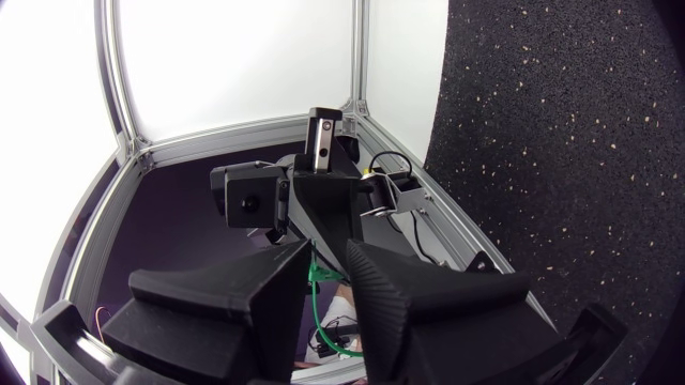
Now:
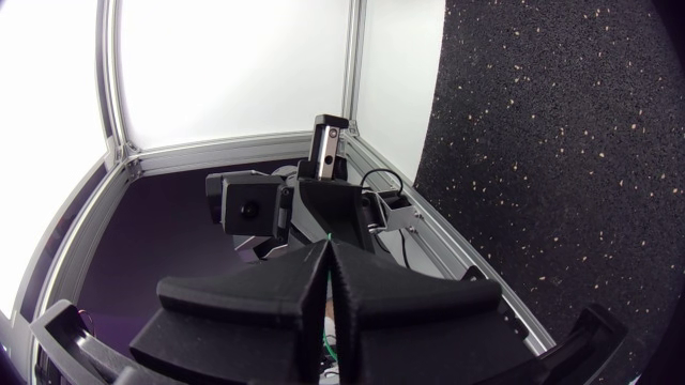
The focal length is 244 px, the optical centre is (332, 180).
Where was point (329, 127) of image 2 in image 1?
[322, 120]
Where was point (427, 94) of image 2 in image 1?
[435, 75]
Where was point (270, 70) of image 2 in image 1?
[275, 54]
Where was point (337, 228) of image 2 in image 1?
[329, 222]
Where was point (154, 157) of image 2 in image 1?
[165, 148]
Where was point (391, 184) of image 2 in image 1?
[401, 165]
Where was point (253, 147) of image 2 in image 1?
[263, 131]
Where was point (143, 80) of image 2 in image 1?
[149, 75]
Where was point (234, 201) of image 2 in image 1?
[235, 196]
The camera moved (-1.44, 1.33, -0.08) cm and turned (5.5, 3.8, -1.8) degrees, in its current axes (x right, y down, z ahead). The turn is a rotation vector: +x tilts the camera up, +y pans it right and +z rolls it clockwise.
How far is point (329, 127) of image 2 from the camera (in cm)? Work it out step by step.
In image 1: (322, 120)
Lens distortion: small
Without the rotation = (322, 120) rotated by (-5.5, -3.8, 1.8) degrees = (308, 144)
Disparity in x = 308 - 329 = -21 px
Pixels from centre = 308 - 332 = -24 px
Depth = (focal length · move right - pixels from centre · move ahead) / disparity = (244 · (-1.44) - (-24) · (-0.08)) / (-21) = (-351.36 - 1.92) / (-21) = -353.28 / (-21) = 16.8 cm
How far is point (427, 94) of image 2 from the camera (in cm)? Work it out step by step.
In image 1: (435, 75)
Lens distortion: too large to triangulate
Depth ≈ 44.1 cm
